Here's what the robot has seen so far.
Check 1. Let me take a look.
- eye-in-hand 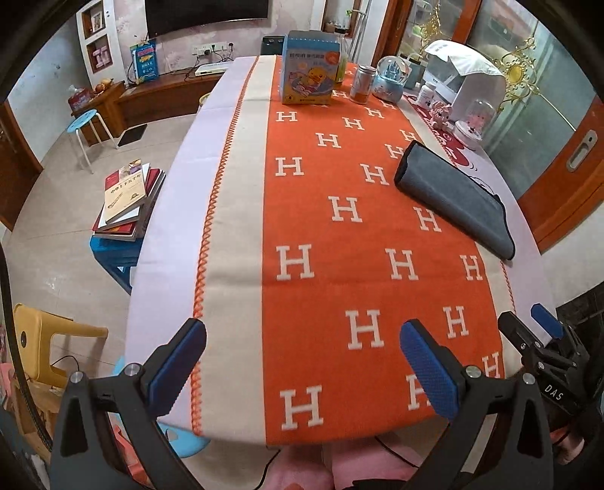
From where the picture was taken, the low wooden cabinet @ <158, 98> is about 142.5cm away.
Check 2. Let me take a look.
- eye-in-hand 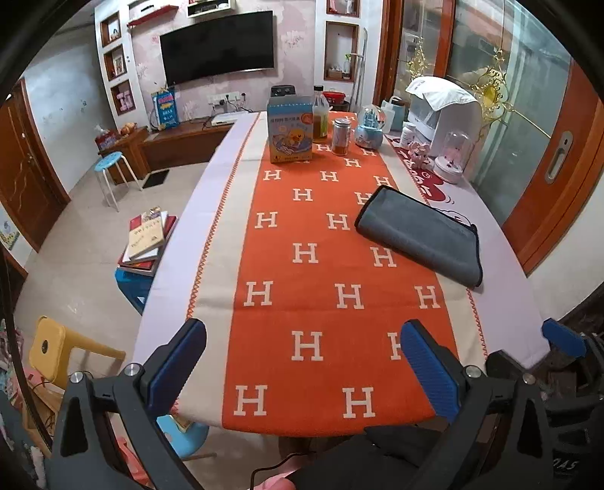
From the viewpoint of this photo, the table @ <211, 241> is 45.1cm away.
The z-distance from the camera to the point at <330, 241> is 45.4cm.
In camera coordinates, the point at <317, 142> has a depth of 72.3cm.
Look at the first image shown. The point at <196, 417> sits 19.2cm from the camera.
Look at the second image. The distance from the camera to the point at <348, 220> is 49.1cm.
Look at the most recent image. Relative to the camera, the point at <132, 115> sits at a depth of 172.3cm.
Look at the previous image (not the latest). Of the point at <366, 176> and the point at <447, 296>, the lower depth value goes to the point at <447, 296>.
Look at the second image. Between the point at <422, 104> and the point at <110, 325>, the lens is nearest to the point at <422, 104>.
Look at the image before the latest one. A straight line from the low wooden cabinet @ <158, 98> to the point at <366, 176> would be 214.7cm long.
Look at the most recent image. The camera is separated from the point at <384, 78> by 125.8cm.
